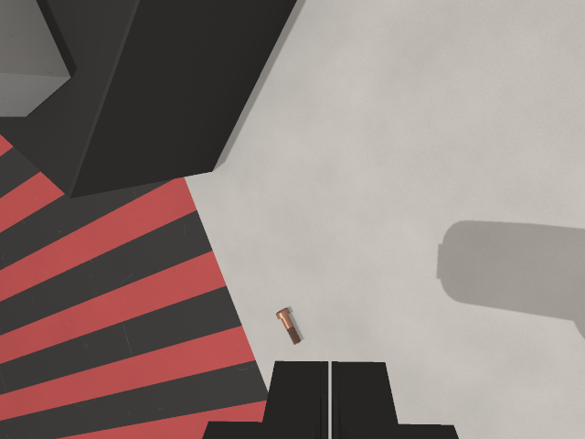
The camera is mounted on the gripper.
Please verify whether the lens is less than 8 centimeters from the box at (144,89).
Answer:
nope
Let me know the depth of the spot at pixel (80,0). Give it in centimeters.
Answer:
about 17 centimeters
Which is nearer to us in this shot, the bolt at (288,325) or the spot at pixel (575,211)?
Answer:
the spot at pixel (575,211)
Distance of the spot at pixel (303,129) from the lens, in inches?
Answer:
about 10 inches
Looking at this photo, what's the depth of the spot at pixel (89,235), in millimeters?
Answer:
about 341 millimeters
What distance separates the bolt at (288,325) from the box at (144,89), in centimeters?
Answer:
about 15 centimeters
